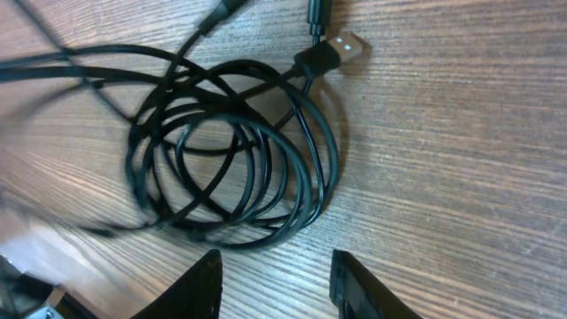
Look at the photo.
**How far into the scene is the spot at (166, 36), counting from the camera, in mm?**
The depth is 204 millimeters.

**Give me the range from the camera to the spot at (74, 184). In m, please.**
I'd estimate 0.349 meters.

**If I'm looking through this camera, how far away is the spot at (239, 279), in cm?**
Roughly 21.7 centimeters.

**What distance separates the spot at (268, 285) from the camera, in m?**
Roughly 0.201 meters.

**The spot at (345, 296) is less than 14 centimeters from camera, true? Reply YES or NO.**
YES

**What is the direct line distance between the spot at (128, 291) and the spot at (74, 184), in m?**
Estimated: 0.144 meters.

